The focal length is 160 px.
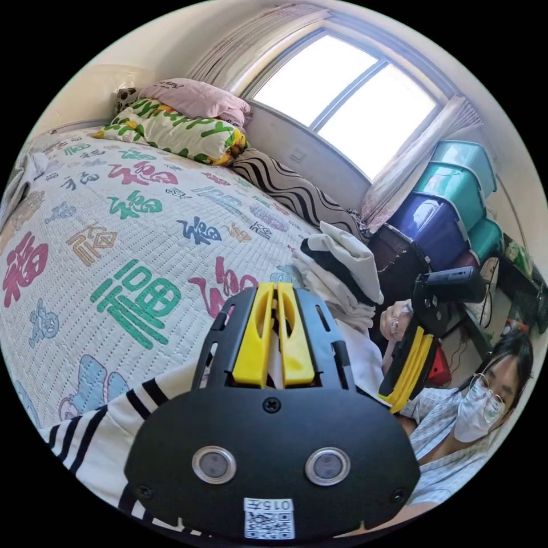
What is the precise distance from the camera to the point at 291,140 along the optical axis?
3.287 ft

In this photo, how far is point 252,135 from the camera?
969 mm

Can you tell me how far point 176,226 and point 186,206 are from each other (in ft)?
0.311

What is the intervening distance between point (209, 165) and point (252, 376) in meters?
1.003

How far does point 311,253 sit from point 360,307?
0.194 m

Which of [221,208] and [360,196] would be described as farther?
[360,196]

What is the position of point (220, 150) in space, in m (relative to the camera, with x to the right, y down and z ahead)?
(-0.300, -0.670, 0.656)

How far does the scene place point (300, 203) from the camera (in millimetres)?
946

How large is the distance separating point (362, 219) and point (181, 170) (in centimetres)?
121.3

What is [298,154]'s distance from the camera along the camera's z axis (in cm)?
105.6

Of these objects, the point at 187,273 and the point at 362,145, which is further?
the point at 362,145

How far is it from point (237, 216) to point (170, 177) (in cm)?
26.4

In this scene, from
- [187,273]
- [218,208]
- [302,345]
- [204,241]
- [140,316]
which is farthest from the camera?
[218,208]

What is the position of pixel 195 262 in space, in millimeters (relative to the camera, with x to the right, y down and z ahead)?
(-134, -25, 241)

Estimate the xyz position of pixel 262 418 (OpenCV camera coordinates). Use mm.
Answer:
(-5, 46, 41)

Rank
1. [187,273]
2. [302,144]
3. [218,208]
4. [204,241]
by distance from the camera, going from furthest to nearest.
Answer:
[302,144] → [218,208] → [204,241] → [187,273]

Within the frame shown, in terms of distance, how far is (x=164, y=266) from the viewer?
0.199m

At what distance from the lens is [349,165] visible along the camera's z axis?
1044 mm

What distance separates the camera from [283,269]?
0.401 meters

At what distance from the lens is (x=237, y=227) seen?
0.402 metres

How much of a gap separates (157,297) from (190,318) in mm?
51

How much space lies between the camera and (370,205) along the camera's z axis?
3.441ft

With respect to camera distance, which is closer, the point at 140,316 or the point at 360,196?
the point at 140,316
